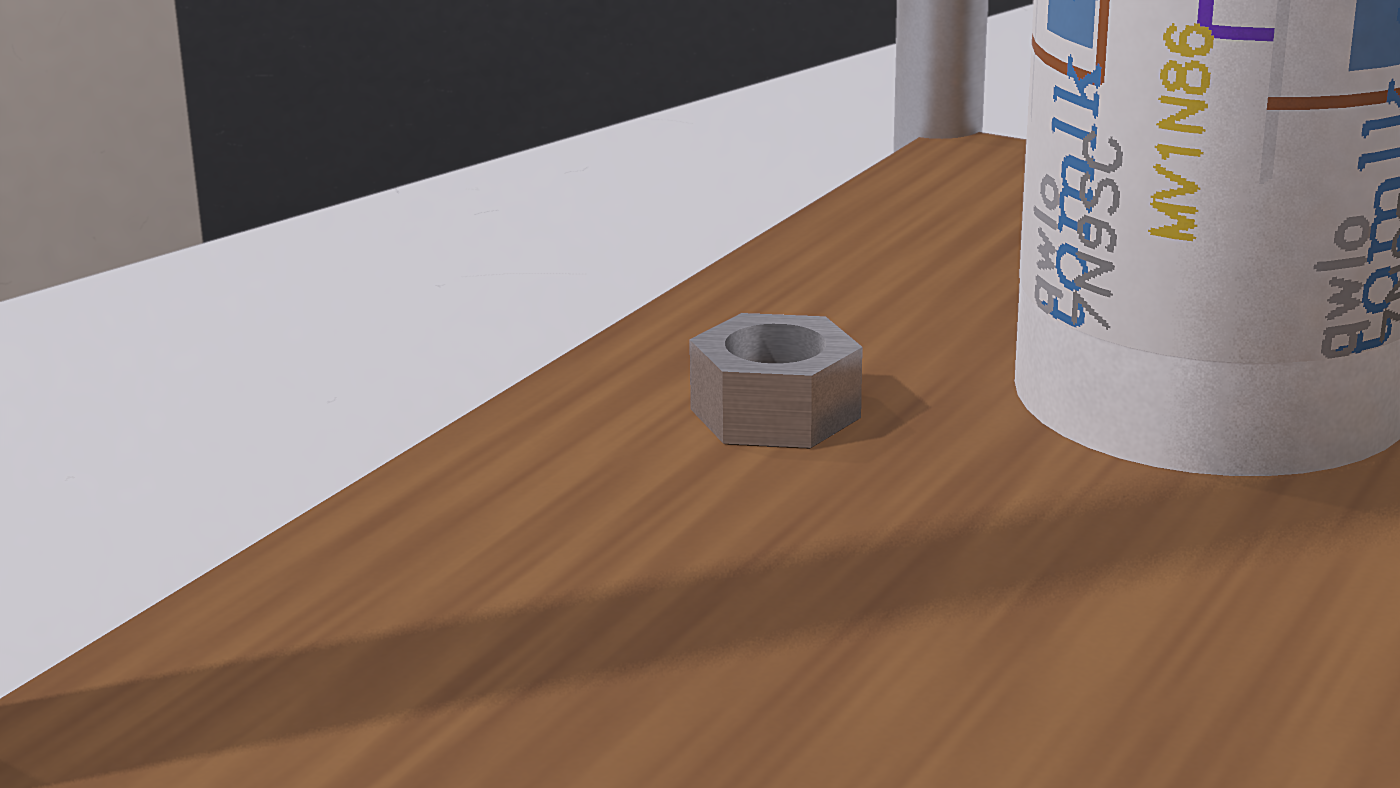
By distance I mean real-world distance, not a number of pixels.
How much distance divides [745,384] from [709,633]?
4.6 cm

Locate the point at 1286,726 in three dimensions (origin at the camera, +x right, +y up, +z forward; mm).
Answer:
(58, -33, 209)

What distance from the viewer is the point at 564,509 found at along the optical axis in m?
0.25

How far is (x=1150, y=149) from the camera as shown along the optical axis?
0.25 metres

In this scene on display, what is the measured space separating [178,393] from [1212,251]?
0.521 ft

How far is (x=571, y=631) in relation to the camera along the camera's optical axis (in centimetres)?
22.8

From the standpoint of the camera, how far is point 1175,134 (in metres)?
0.24

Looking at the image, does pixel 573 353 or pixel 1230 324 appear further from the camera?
pixel 573 353

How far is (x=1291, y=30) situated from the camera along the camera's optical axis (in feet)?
0.77

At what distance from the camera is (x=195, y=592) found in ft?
0.78

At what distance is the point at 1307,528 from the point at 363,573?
4.27 inches

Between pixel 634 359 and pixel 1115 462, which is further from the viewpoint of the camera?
pixel 634 359

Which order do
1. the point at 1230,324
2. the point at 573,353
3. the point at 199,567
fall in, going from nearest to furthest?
the point at 1230,324 → the point at 199,567 → the point at 573,353

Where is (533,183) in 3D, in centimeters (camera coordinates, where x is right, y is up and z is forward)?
(-3.2, 4.1, 41.1)

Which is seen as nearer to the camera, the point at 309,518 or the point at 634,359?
the point at 309,518

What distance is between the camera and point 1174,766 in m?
0.20

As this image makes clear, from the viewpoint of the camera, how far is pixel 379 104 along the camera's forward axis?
134.55 inches

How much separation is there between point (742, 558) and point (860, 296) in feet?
0.27

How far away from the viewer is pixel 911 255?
32.9cm

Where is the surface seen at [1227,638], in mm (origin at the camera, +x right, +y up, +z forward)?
(56, -26, 224)

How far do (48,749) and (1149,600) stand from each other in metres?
0.12

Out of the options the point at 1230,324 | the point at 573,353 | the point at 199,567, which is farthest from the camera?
the point at 573,353

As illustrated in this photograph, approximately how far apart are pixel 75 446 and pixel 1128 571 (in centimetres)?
15.5
